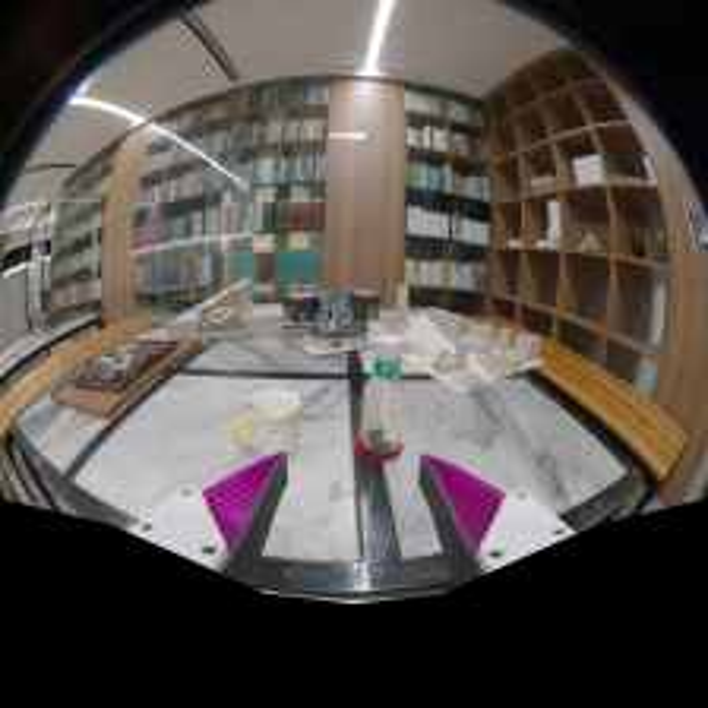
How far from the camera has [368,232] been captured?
2369 millimetres

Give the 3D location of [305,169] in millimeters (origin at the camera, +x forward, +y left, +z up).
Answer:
(2146, 463, 1729)

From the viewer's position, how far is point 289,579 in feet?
0.75

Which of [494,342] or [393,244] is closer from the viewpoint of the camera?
[494,342]

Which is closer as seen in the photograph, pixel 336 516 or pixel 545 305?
pixel 336 516

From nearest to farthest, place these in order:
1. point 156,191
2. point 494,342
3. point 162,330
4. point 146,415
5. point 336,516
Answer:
point 336,516, point 146,415, point 494,342, point 162,330, point 156,191

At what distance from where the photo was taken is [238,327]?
43.96 inches

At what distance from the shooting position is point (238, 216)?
2272mm

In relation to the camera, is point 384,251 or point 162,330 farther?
point 384,251

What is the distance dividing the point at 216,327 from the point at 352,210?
179.9 centimetres

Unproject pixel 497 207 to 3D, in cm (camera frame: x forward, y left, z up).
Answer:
(226.0, -147.3, 150.1)

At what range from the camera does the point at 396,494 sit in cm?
37.8

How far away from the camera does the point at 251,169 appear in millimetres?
2090

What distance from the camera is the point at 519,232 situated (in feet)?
7.71

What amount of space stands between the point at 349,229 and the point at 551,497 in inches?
97.78

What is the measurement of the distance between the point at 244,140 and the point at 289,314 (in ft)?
7.68

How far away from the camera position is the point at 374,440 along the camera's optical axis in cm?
44.5

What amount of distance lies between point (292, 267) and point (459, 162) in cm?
213.1

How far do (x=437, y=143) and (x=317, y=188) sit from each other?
1332 millimetres

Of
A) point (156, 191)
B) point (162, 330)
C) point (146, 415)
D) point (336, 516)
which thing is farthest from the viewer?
point (156, 191)

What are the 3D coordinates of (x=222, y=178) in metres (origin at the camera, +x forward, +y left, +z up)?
(2.100, 1.309, 1.738)

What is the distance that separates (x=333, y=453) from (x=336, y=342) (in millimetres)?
602

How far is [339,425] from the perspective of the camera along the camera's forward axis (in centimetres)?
56.0
